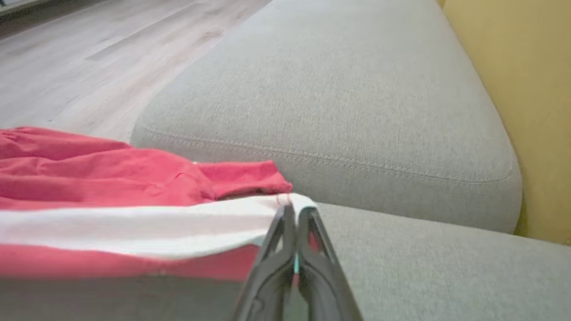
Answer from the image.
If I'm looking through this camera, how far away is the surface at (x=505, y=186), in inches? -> Around 13.9 inches.
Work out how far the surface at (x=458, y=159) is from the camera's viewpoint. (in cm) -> Around 36.0 centimeters.
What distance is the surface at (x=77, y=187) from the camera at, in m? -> Roughly 0.197 meters from the viewpoint.
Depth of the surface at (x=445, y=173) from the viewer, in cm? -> Estimated at 35.1 centimeters.
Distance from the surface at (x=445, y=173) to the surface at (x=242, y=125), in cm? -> approx 26.0 centimeters
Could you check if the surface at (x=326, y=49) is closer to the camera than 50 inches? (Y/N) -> Y
